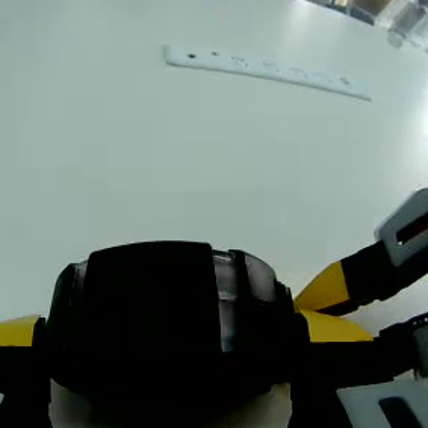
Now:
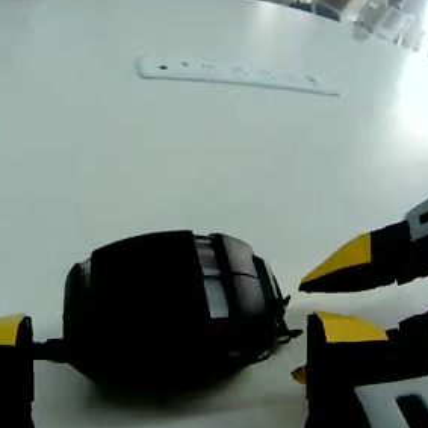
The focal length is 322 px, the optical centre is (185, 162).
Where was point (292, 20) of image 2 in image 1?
[326, 20]
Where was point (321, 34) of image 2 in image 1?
[354, 36]
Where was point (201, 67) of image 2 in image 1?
[231, 59]
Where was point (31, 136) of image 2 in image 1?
[46, 118]
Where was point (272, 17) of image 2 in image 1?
[307, 15]
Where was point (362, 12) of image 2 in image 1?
[396, 19]
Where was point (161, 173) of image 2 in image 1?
[179, 166]
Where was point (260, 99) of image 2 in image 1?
[290, 97]
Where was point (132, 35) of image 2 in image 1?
[162, 22]
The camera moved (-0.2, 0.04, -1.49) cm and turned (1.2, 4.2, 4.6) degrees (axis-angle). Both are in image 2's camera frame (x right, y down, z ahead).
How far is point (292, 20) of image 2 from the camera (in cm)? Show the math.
Match in image 1: (326, 20)
Lens distortion: too large to triangulate
Estimated depth ≈ 78.1 cm
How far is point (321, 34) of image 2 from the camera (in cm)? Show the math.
Match in image 1: (354, 36)
Lens distortion: too large to triangulate
Estimated depth ≈ 74.9 cm
